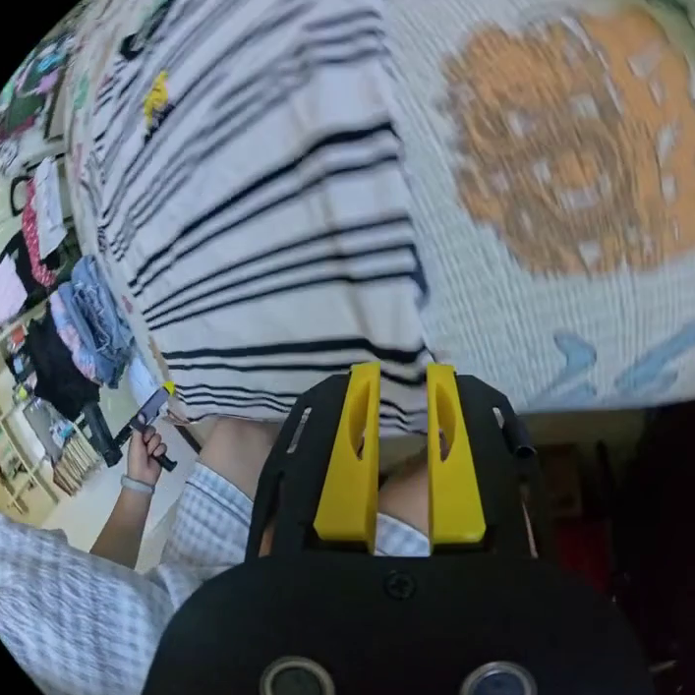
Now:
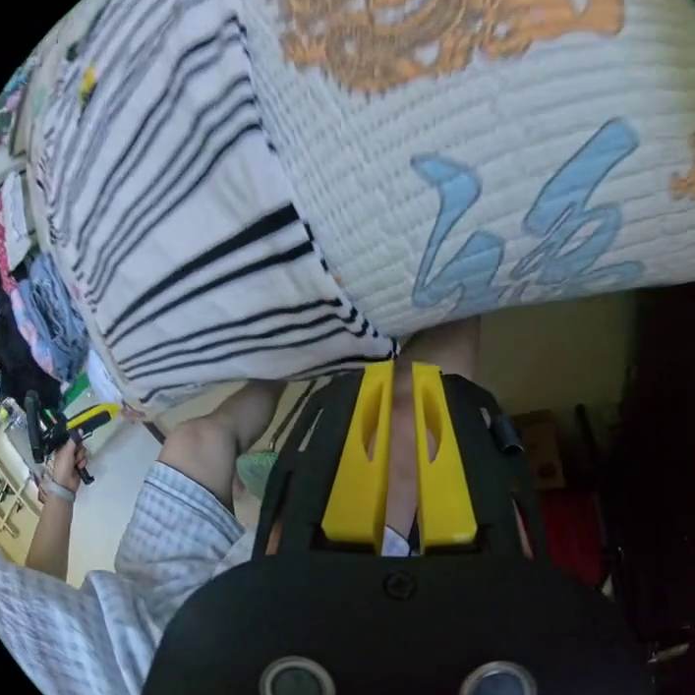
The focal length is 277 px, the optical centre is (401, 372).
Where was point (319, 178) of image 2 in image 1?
[475, 323]
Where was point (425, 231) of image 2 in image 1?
[547, 378]
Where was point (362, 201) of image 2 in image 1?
[508, 350]
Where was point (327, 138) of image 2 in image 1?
[491, 296]
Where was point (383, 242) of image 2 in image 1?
[515, 380]
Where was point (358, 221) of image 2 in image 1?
[500, 363]
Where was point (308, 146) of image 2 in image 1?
[470, 295]
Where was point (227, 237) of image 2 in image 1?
[366, 340]
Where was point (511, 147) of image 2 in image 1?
[624, 335]
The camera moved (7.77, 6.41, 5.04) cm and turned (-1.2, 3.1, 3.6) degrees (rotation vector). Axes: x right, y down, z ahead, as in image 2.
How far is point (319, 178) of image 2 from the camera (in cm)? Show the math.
Match in image 1: (475, 323)
Lens distortion: too large to triangulate
Depth by eye ≈ 12.0 cm
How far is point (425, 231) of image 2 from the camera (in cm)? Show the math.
Match in image 1: (547, 378)
Lens distortion: too large to triangulate
Depth by eye ≈ 12.7 cm
